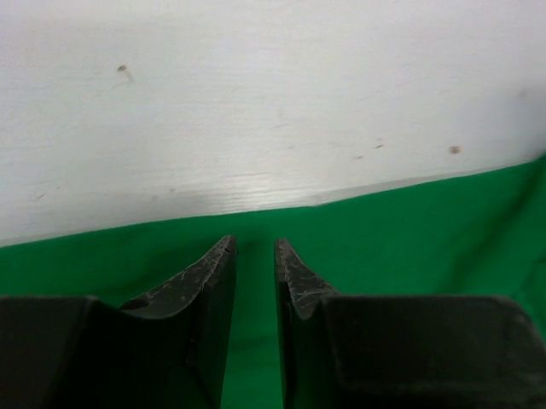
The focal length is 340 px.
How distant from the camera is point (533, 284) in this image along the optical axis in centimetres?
22.1

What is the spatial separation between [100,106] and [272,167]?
0.096 meters

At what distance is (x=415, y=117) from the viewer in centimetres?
21.4

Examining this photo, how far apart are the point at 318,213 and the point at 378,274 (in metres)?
0.052

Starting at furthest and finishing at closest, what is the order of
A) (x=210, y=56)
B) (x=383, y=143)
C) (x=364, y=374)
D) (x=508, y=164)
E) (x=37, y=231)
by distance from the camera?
(x=508, y=164)
(x=383, y=143)
(x=210, y=56)
(x=37, y=231)
(x=364, y=374)

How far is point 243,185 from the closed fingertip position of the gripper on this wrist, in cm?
4.7

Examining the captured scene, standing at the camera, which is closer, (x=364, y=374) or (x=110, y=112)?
(x=364, y=374)

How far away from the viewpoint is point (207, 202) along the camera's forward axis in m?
0.180

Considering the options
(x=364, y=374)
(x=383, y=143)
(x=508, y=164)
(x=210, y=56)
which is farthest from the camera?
(x=508, y=164)

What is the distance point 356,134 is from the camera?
0.203 m

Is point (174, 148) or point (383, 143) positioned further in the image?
point (383, 143)

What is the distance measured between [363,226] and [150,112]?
13.5 centimetres

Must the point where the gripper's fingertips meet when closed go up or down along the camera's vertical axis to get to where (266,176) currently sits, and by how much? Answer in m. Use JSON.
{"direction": "up", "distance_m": 0.034}

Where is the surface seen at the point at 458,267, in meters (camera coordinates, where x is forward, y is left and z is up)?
(0.208, -0.120, -0.037)

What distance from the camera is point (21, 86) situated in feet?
0.535

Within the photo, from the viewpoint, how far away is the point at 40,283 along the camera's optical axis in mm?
158

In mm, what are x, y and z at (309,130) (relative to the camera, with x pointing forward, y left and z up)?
(196, -25, 45)

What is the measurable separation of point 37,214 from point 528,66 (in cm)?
32.6

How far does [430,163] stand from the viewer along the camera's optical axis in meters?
0.214

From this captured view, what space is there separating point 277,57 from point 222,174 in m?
0.077

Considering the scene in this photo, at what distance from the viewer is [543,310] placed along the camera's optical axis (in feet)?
0.723

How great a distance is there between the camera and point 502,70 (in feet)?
0.764

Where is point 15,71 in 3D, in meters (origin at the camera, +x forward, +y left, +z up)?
(0.163, 0.123, 0.067)

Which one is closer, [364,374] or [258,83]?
[364,374]

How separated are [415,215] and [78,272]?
190 mm

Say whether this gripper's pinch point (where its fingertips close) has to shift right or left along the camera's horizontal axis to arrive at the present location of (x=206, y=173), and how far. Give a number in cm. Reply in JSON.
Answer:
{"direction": "left", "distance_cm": 2.7}

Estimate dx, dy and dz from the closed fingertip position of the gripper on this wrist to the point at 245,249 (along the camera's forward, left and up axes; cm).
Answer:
(2.9, 0.6, -0.5)
